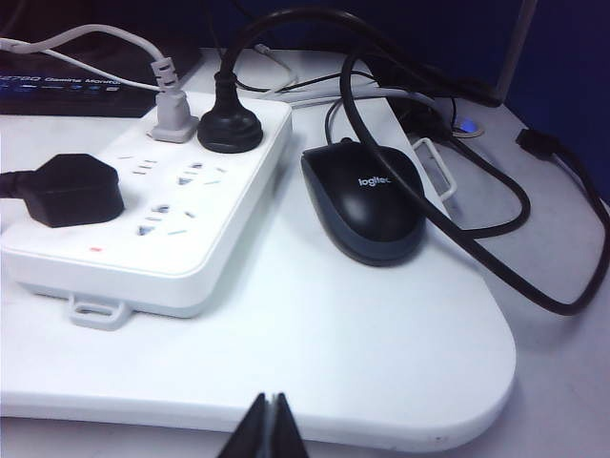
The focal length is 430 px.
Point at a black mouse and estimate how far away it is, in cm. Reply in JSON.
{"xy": [372, 221], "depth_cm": 21.1}
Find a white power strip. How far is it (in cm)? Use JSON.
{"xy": [155, 260], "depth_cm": 17.2}
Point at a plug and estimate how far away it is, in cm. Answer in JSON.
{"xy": [72, 191], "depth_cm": 17.6}
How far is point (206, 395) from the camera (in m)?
0.16
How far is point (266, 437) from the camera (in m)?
0.08
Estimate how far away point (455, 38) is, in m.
0.53
